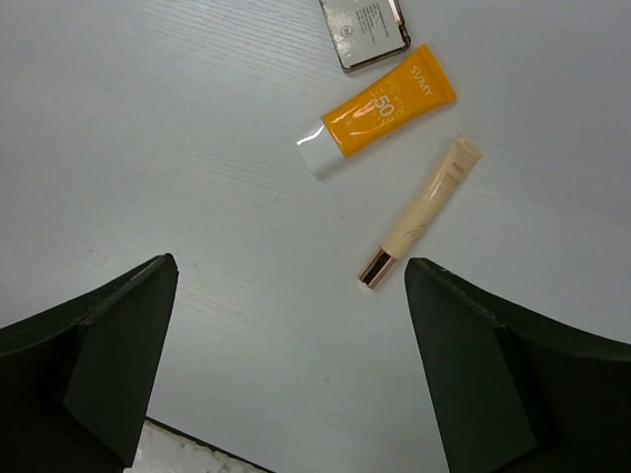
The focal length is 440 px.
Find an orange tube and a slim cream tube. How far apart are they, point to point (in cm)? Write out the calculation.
Orange tube: at (380, 113), depth ≈ 30.5 cm
Slim cream tube: at (419, 212), depth ≈ 30.8 cm
Offset across the image ≈ 7.5 cm
Depth offset = 30.8 − 30.5 = 0.3 cm
Straight-line distance = √(offset across the image² + depth offset²) = √(7.5² + 0.3²) = 7.5 cm
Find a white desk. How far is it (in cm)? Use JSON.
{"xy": [103, 107], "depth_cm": 36.0}
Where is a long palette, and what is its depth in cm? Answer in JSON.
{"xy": [354, 1], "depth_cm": 31.2}
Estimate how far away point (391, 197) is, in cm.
32.4
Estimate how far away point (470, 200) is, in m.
0.314
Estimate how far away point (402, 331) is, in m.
0.329
